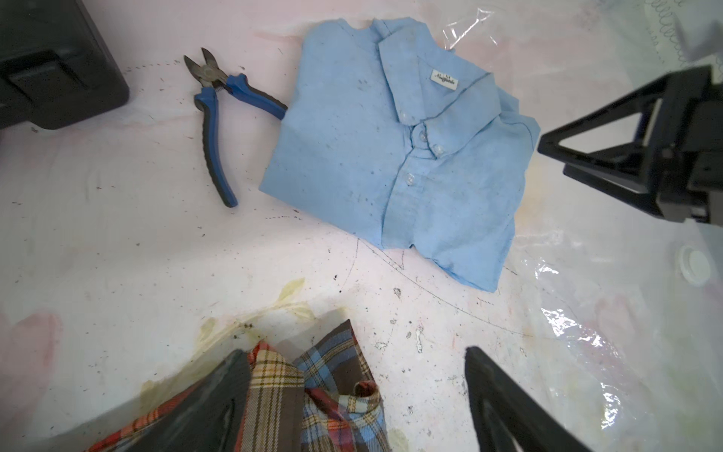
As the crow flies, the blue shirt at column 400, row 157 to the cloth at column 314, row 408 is 21.8 centimetres.
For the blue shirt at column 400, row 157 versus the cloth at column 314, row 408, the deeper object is the blue shirt.
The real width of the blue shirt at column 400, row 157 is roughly 25.3 centimetres.
